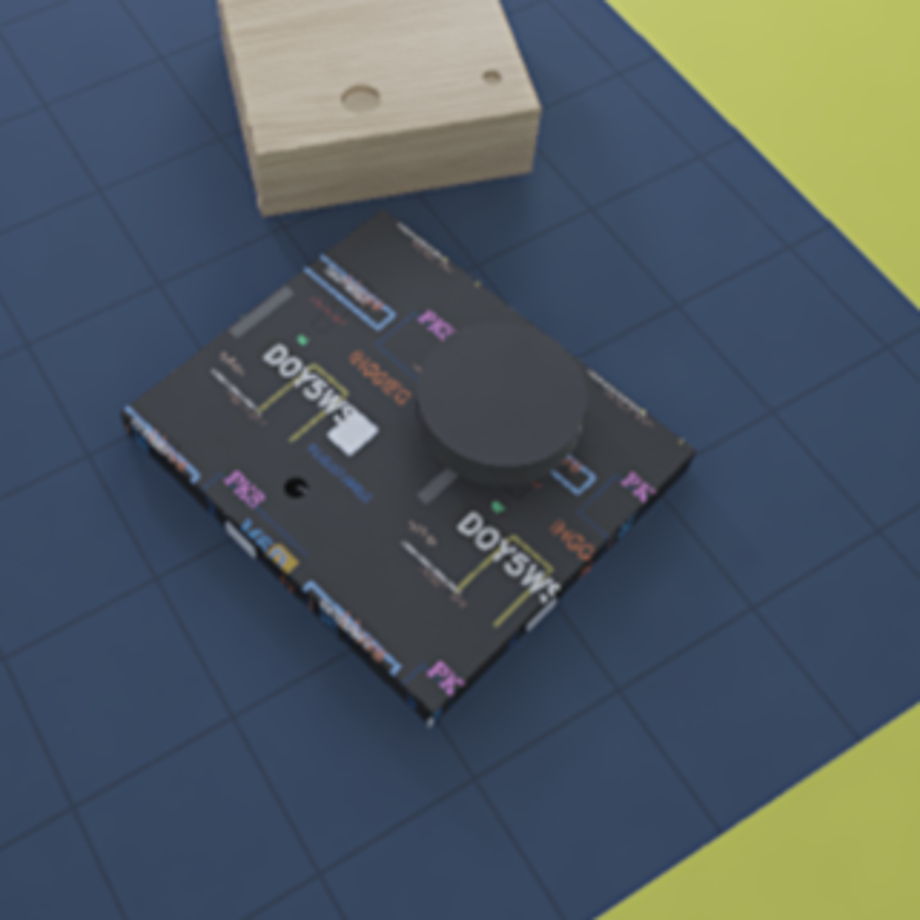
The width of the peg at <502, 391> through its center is 0.05 meters.
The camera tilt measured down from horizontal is 61°.
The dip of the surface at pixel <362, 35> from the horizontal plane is 0°.
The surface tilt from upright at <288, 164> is 1°.
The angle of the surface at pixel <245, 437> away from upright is 90°.
